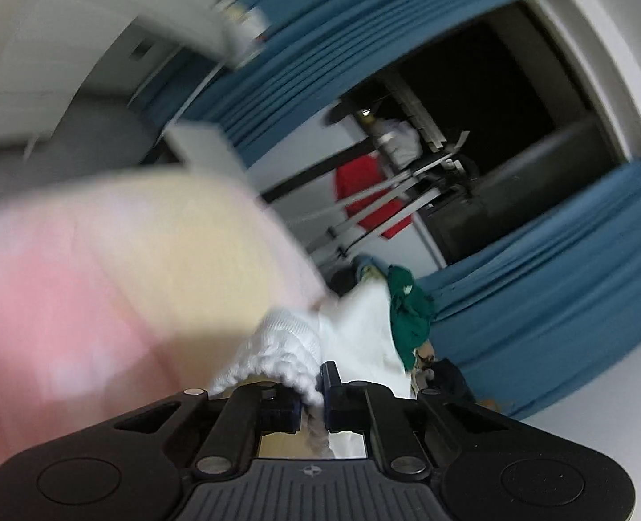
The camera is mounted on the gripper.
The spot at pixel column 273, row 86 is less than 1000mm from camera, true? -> No.
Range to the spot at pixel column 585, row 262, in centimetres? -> 153.3cm.
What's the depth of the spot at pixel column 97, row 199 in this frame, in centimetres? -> 30.6cm.
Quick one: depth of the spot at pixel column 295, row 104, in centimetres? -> 157.8cm.
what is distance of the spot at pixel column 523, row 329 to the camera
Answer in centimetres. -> 172.4cm.
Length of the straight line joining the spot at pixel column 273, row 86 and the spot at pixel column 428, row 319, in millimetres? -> 1419mm.
